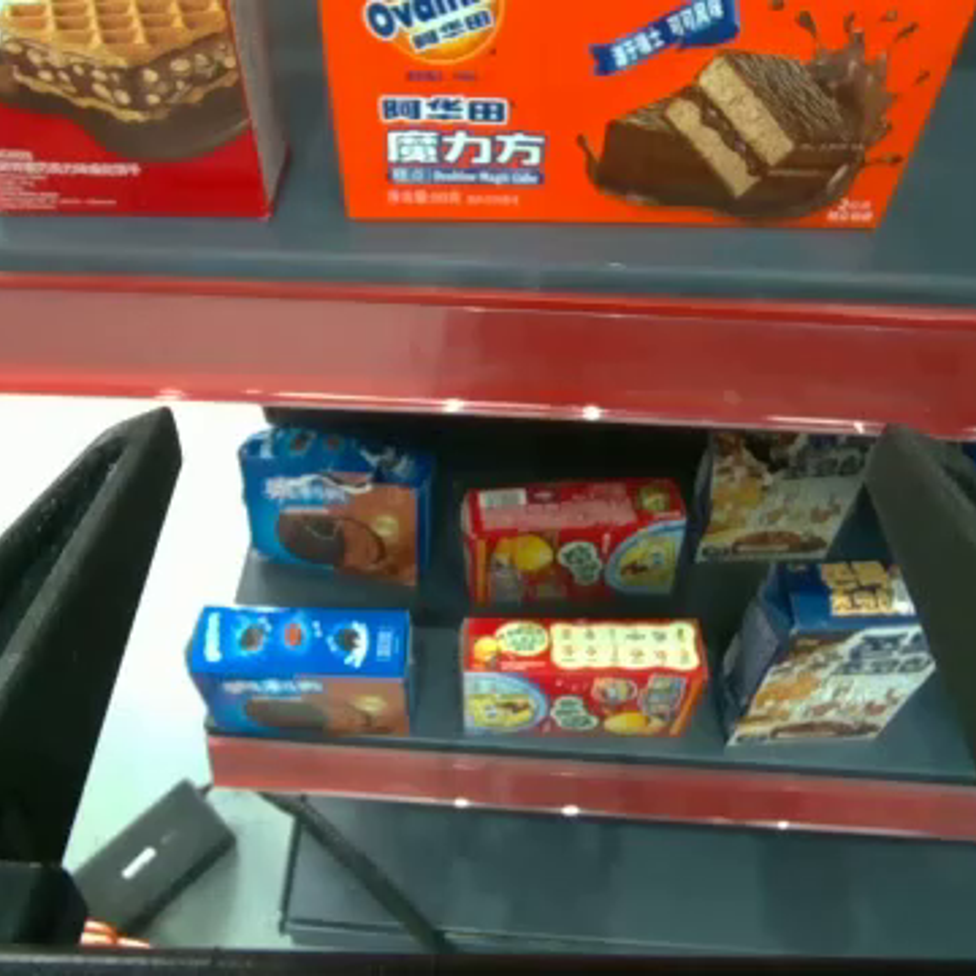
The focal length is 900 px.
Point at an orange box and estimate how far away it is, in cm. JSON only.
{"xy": [719, 112], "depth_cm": 25.8}
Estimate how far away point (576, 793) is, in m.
0.614
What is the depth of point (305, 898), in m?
0.933
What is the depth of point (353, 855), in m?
0.937
